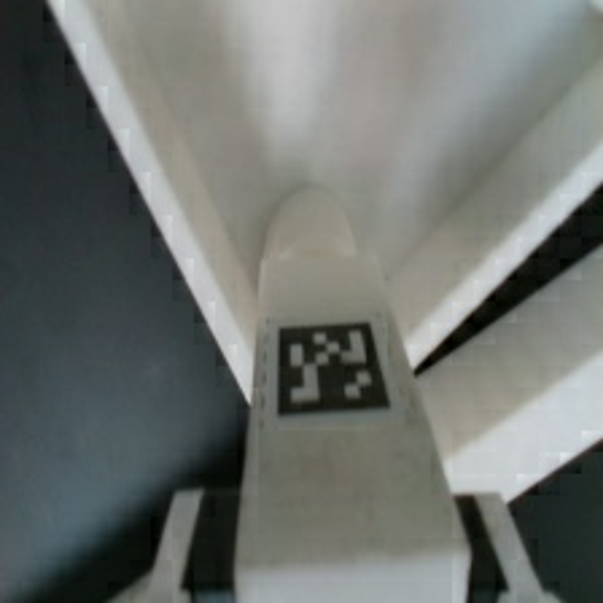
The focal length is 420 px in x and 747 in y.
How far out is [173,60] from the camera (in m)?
0.131

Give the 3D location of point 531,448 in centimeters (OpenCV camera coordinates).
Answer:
(7.6, 2.9, 14.3)

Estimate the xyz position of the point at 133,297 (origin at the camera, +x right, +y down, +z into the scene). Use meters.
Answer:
(-0.061, 0.000, 0.151)

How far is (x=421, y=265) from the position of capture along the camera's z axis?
148 mm

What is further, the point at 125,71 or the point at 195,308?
the point at 195,308

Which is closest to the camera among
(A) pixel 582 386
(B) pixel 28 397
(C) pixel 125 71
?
(C) pixel 125 71

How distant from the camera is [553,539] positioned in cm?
19.6

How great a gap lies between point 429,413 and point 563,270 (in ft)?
0.196

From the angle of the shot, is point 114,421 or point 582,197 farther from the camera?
point 114,421

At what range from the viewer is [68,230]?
0.144 m

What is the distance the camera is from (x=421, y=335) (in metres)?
0.133

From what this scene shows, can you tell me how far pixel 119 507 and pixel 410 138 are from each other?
0.138 meters

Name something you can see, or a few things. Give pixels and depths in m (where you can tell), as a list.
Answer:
- white tabletop (324,95): 0.137 m
- held leg (329,378)

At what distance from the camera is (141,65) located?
0.125m

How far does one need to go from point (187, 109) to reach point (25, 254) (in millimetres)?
64

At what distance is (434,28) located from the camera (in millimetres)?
135

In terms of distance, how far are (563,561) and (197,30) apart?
0.672 feet

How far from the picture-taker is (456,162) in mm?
146
